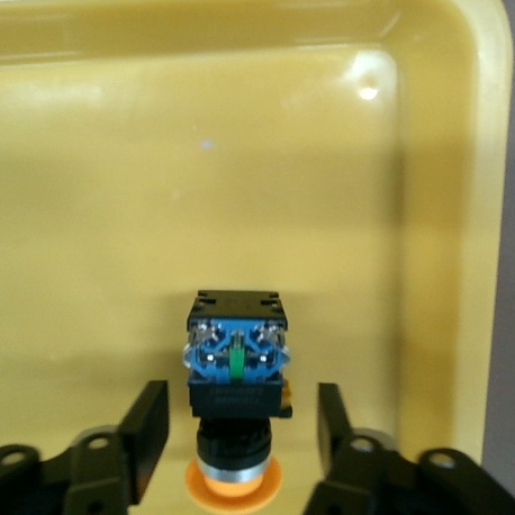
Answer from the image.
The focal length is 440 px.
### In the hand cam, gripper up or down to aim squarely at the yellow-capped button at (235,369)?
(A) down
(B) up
B

